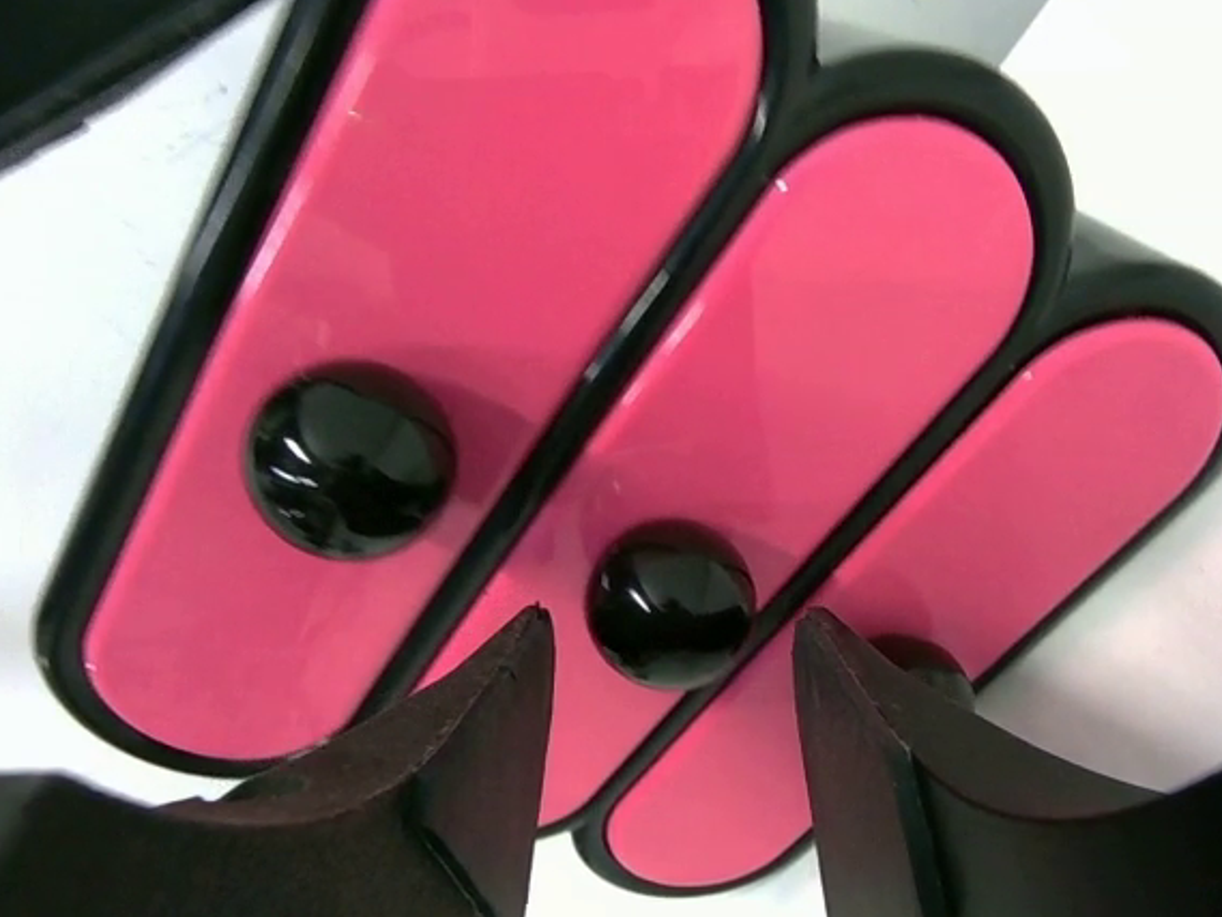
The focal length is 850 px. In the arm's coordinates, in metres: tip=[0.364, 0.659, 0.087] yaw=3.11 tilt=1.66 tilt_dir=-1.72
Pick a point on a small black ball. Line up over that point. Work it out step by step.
Small black ball: at (671, 593)
Where the gripper would land: (674, 624)
Offset right in the image ≈ 0.005 m
Offset up in the image ≈ 0.001 m
Image right, in the arm's axes = (cos(yaw), sin(yaw)) = (cos(3.11), sin(3.11)) = (-1.000, 0.032)
Image up, in the arm's axes = (-sin(yaw), cos(yaw)) = (-0.032, -1.000)
Move = offset right × image right + offset up × image up = 0.005 × (-1.000, 0.032) + 0.001 × (-0.032, -1.000) = (-0.005, -0.001) m
Goal = tip + move = (0.364, 0.659) + (-0.005, -0.001) = (0.359, 0.658) m
Length of the move = √((-0.005)² + (-0.001)²) = 0.005 m
Lined up before moving (within 0.02 m)? 0.005 < 0.02, so yes
